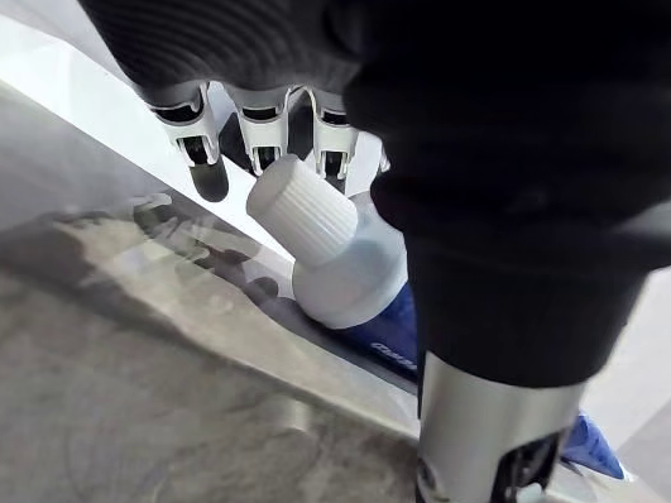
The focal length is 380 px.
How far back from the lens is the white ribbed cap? 11.2 centimeters
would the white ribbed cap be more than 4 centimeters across No
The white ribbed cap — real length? 3.4 centimeters
